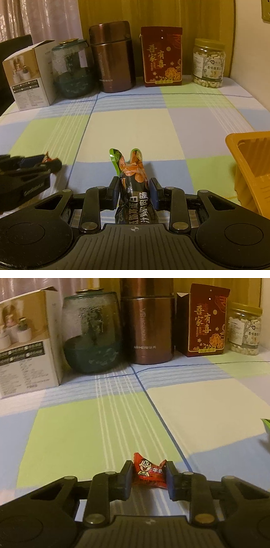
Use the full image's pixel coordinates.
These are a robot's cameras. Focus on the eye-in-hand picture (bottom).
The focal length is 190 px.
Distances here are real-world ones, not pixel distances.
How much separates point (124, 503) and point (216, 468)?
0.092 meters

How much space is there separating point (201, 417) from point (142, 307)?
9.31 inches

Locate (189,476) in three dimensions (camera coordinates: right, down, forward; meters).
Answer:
(0.031, 0.036, 0.099)

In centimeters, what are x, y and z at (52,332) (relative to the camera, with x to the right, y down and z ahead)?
(-14.5, -13.9, 28.3)

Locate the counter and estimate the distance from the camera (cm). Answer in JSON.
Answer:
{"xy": [204, 401], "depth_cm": 25.6}

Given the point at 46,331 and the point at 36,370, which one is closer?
the point at 46,331

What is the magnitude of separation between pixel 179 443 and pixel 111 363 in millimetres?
222

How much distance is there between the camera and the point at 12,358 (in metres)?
0.273

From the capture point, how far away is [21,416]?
254mm

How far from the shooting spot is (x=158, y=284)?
0.959ft

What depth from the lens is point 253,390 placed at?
0.272 m

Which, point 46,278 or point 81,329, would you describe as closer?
point 81,329

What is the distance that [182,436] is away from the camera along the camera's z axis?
8.06 inches

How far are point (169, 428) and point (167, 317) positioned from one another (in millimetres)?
246

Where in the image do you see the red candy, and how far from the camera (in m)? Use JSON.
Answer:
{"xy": [150, 473], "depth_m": 0.140}

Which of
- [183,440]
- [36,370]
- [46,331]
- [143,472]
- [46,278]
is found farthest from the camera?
[46,278]

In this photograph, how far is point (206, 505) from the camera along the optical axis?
6.6 centimetres

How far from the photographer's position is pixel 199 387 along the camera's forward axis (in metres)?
0.291

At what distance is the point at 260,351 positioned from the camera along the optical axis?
457 millimetres
